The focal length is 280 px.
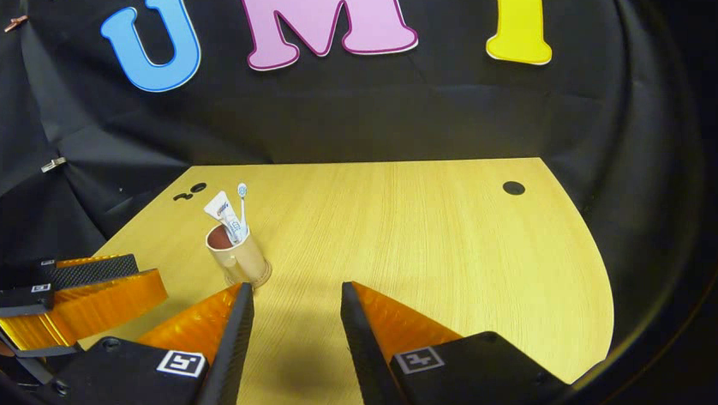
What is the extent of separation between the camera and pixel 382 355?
0.292ft

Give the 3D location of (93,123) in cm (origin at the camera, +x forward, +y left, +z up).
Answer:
(57.2, 88.5, 28.2)

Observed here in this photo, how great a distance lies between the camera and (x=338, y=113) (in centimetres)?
58.6

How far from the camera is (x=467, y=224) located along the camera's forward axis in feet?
1.561

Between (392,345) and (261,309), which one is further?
(261,309)

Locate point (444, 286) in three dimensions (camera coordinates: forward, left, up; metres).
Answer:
(0.380, -0.131, -0.140)

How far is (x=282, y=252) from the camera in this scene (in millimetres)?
478

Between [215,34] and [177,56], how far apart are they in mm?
116

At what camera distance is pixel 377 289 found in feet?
1.296

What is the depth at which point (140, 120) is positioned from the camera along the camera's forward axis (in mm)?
618

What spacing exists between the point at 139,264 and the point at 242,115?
0.482 meters

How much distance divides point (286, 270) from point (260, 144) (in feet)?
1.372

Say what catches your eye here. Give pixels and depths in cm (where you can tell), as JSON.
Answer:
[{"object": "toothbrush", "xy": [242, 194]}, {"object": "cup", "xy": [239, 253], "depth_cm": 37.2}, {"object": "tabletop", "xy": [427, 245], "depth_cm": 45.3}]

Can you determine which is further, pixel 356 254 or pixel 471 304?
pixel 356 254

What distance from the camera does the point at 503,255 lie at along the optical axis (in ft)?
1.315

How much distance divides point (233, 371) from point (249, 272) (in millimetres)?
350

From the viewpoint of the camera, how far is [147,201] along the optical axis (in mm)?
842

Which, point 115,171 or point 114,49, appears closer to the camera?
point 114,49
